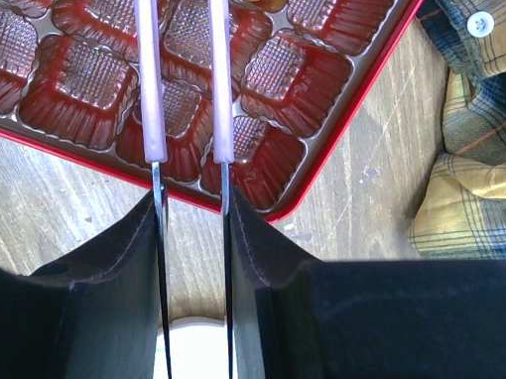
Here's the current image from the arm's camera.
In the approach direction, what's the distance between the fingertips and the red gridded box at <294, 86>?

8.4 cm

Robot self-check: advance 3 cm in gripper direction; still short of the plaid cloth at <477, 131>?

yes

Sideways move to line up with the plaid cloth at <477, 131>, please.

16.9 cm to the right

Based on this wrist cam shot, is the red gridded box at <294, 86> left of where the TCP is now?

no

